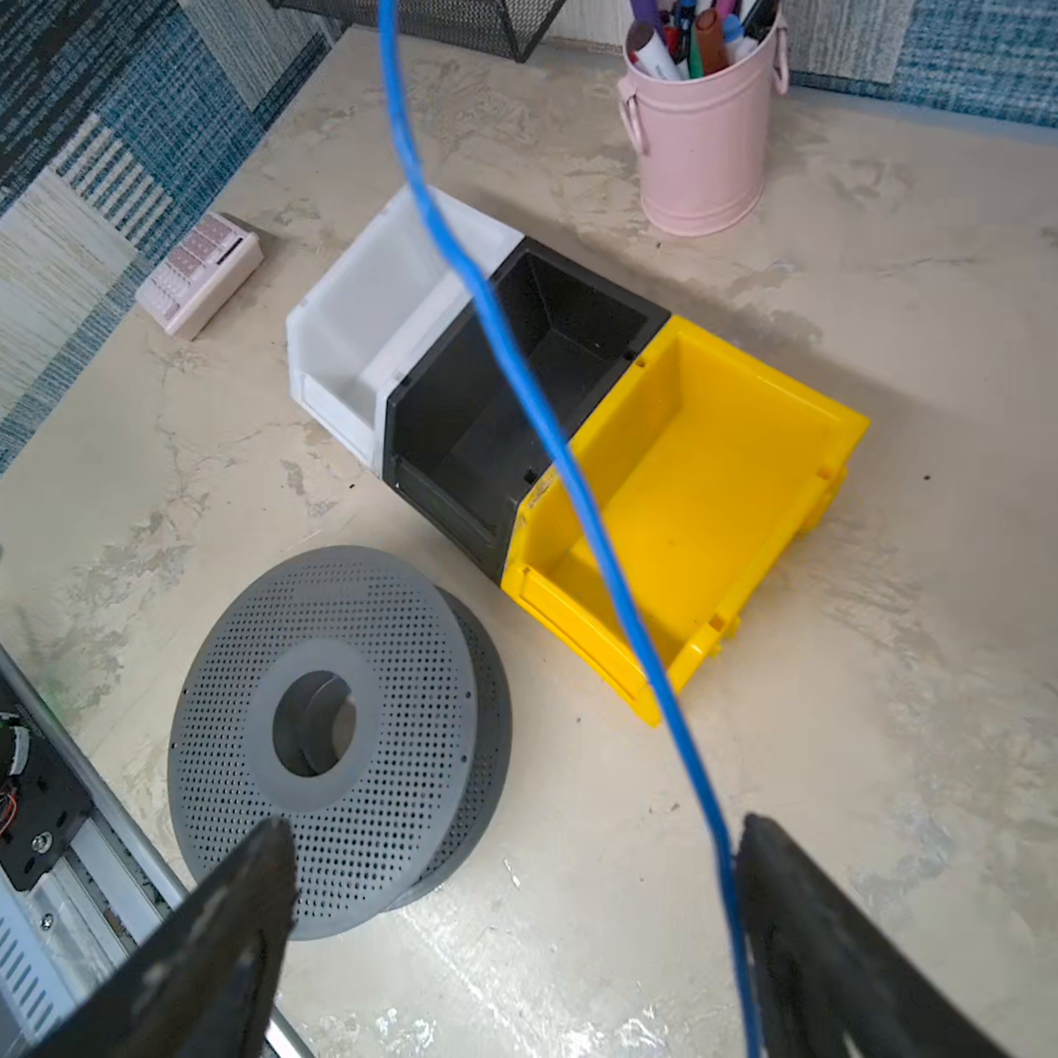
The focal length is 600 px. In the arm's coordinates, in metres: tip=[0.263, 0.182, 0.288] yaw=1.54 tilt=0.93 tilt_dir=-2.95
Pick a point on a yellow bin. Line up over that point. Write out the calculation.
Yellow bin: pixel (715, 450)
Going straight down, the gripper lands at: (647, 824)
Gap right in the picture ≈ 0.065 m
Gap up in the picture ≈ 0.210 m
Picture right, in the arm's axes = (cos(yaw), sin(yaw)) = (cos(1.54), sin(1.54)) = (0.031, 1.000)
Picture up, in the arm's axes = (-sin(yaw), cos(yaw)) = (-1.000, 0.031)
Move = gap right · picture right + gap up · picture up = 0.065 · (0.031, 1.000) + 0.210 · (-1.000, 0.031) = (-0.208, 0.072) m
New position = tip + move = (0.263, 0.182) + (-0.208, 0.072) = (0.055, 0.254) m
Distance to move = √((-0.208)² + 0.072²) = 0.220 m
Lined up to begin with (within 0.02 m)? 0.220 ≥ 0.02, so no
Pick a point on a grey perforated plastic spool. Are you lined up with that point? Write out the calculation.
Grey perforated plastic spool: pixel (339, 611)
Going straight down, the gripper lands at: (647, 824)
Gap right in the picture ≈ -0.166 m
Gap up in the picture ≈ 0.110 m
Picture right, in the arm's axes = (cos(yaw), sin(yaw)) = (cos(1.54), sin(1.54)) = (0.031, 1.000)
Picture up, in the arm's axes = (-sin(yaw), cos(yaw)) = (-1.000, 0.031)
Move = gap right · picture right + gap up · picture up = -0.166 · (0.031, 1.000) + 0.110 · (-1.000, 0.031) = (-0.115, -0.163) m
New position = tip + move = (0.263, 0.182) + (-0.115, -0.163) = (0.148, 0.019) m
Distance to move = √((-0.115)² + (-0.163)²) = 0.199 m
Lined up (within 0.02 m)? 0.199 ≥ 0.02, so no
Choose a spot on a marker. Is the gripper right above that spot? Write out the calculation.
Marker: pixel (644, 46)
Going straight down, the gripper lands at: (647, 824)
Gap right in the picture ≈ 0.048 m
Gap up in the picture ≈ 0.400 m
Picture right, in the arm's axes = (cos(yaw), sin(yaw)) = (cos(1.54), sin(1.54)) = (0.031, 1.000)
Picture up, in the arm's axes = (-sin(yaw), cos(yaw)) = (-1.000, 0.031)
Move = gap right · picture right + gap up · picture up = 0.048 · (0.031, 1.000) + 0.400 · (-1.000, 0.031) = (-0.399, 0.060) m
New position = tip + move = (0.263, 0.182) + (-0.399, 0.060) = (-0.136, 0.242) m
Distance to move = √((-0.399)² + 0.060²) = 0.403 m
Lined up (within 0.02 m)? 0.403 ≥ 0.02, so no
